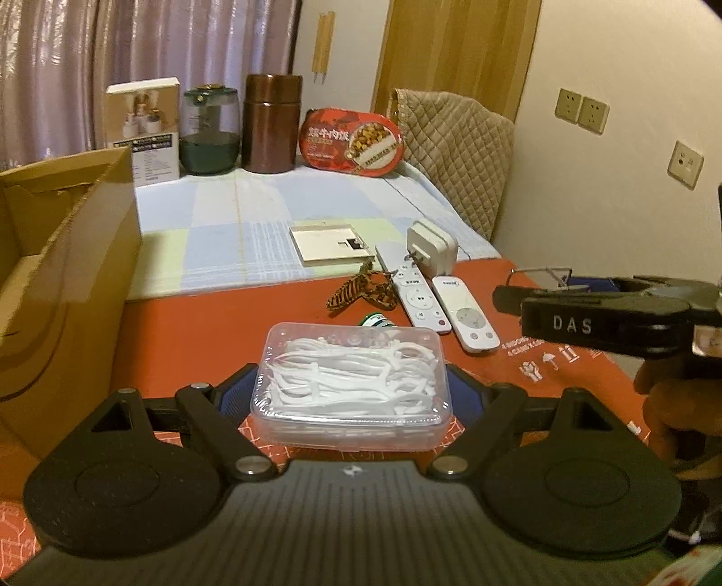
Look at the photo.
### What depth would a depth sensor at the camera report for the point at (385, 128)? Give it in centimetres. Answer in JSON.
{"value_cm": 61.3}

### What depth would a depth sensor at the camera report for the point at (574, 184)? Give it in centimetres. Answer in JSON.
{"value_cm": 74.9}

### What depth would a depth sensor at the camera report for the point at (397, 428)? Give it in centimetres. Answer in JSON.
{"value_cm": 12.3}

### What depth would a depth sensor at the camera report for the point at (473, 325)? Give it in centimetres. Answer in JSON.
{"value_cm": 31.5}

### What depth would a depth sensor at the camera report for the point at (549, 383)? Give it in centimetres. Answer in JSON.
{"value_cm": 28.1}

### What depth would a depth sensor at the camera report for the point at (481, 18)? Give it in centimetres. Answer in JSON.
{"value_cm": 62.3}

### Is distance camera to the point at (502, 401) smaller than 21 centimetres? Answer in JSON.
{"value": true}

